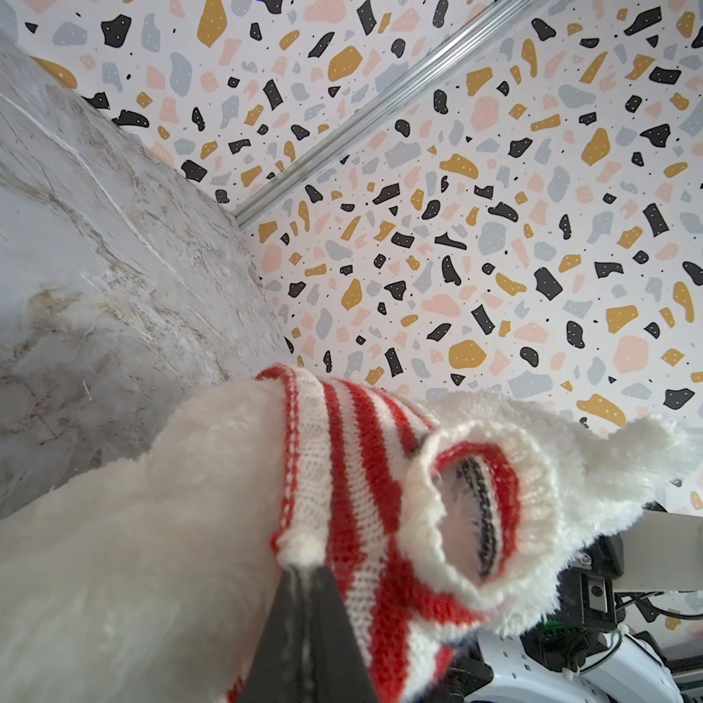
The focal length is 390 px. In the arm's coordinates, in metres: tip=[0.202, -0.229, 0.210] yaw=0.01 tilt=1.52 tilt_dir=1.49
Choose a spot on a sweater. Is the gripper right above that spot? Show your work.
Sweater: at (358, 475)
Where the gripper would land: (302, 598)
Gap right in the image ≈ -0.006 m, after correcting for the viewing angle (in raw pixels, the point is right of the landing spot)
Gap up in the image ≈ 0.022 m
Image right, in the arm's axes = (cos(yaw), sin(yaw)) = (cos(0.01), sin(0.01)) = (1.000, 0.010)
Image up, in the arm's axes = (-sin(yaw), cos(yaw)) = (-0.010, 1.000)
Move = gap right × image right + gap up × image up = -0.006 × (1.000, 0.010) + 0.022 × (-0.010, 1.000) = (-0.006, 0.022) m
Target = tip + move = (0.202, -0.229) + (-0.006, 0.022) = (0.196, -0.207) m
Distance to move = √((-0.006)² + 0.022²) = 0.023 m
Lined up (within 0.02 m)? 0.023 ≥ 0.02, so no
